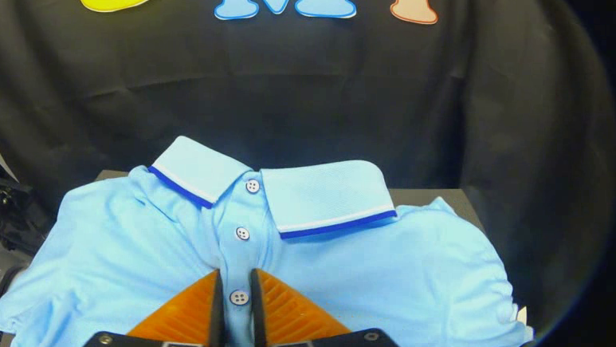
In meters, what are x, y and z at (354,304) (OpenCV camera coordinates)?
(0.030, 0.082, 0.127)

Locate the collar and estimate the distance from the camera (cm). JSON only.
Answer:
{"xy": [324, 198], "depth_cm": 16.6}

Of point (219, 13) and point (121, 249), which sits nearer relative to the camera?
point (121, 249)

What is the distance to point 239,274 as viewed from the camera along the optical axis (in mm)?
136

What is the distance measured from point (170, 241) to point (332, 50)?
2.074 ft

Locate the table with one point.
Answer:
[428,196]

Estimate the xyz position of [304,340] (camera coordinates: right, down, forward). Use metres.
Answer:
(0.004, 0.070, 0.078)

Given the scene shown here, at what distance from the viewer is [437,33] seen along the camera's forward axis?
1.858ft

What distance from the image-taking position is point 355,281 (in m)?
0.140

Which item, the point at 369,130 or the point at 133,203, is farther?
the point at 369,130

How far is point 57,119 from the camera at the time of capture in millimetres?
501

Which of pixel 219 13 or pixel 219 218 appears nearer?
pixel 219 218

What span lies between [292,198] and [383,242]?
0.230ft

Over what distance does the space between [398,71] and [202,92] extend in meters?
0.547

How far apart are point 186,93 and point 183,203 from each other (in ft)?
1.950

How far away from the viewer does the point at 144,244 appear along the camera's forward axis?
0.138 meters

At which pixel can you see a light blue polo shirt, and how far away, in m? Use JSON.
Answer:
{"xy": [396, 277], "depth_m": 0.142}

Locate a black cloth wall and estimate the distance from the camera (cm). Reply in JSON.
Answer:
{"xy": [221, 86], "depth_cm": 64.2}

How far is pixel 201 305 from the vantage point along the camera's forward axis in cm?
9.5

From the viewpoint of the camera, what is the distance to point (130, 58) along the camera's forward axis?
0.514 meters

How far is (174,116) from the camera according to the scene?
66.5 centimetres
